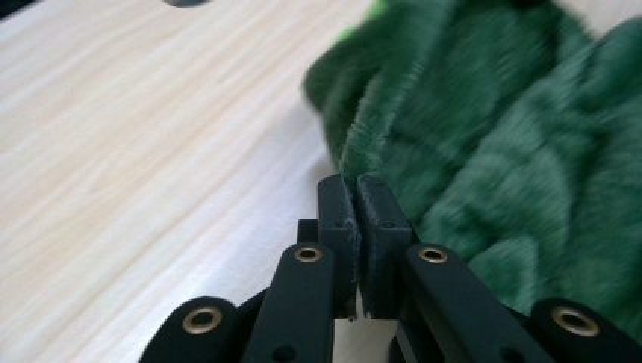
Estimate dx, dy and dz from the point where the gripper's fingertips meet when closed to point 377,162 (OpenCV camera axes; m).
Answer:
(0.011, -0.014, 0.006)

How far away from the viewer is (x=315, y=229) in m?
0.09

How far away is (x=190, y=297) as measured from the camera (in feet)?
0.51

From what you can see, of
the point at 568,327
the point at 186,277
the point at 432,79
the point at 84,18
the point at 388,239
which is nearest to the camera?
the point at 568,327

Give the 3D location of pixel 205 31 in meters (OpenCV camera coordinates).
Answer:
(-0.087, -0.113, 0.245)

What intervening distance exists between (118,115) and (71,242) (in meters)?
0.08

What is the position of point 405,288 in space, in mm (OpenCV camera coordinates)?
(19, 24, 74)

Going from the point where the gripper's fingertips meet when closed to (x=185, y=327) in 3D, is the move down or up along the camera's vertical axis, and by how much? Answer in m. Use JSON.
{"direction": "down", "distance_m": 0.017}

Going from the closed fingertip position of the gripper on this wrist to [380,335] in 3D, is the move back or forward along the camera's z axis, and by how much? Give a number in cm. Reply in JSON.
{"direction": "forward", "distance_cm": 3.3}

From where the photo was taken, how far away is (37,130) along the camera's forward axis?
7.97 inches

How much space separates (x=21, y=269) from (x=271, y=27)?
21.2 centimetres

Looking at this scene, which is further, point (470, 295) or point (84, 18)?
point (84, 18)

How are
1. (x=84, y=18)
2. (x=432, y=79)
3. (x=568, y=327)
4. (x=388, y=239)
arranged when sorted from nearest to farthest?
(x=568, y=327) → (x=388, y=239) → (x=432, y=79) → (x=84, y=18)

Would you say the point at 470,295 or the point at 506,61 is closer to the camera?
the point at 470,295

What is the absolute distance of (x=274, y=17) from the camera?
0.825ft

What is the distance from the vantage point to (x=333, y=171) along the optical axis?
0.19m

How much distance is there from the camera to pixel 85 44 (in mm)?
239

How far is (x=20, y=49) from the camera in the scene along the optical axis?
0.24m

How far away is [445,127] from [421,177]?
28 mm

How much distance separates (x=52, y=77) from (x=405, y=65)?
244mm

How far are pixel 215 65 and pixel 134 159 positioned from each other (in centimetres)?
8.5

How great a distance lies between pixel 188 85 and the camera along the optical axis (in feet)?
0.72

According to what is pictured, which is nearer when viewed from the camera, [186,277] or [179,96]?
[186,277]

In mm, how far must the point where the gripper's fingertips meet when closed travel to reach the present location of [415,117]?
51

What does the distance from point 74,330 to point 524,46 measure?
0.24m

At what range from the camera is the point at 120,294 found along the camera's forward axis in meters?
0.15

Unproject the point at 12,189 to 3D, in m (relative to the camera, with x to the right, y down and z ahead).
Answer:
(-0.173, 0.005, 0.183)
